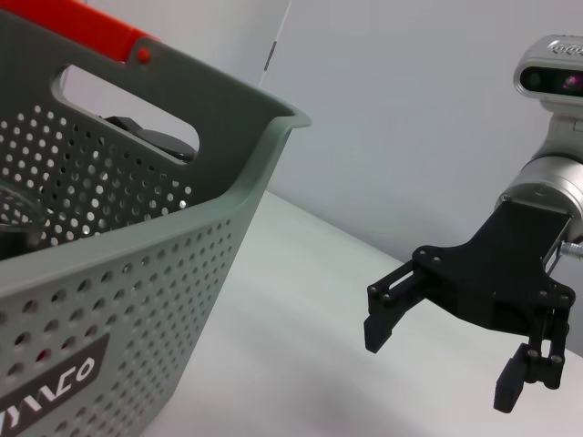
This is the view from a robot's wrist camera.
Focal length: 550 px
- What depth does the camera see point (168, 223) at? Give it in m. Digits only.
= 0.190
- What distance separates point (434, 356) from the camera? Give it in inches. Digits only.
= 21.9
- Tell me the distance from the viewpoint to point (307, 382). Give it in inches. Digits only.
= 16.8
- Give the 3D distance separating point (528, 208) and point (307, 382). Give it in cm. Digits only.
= 20.4
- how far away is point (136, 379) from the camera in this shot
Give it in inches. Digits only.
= 9.7
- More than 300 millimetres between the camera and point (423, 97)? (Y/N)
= Y
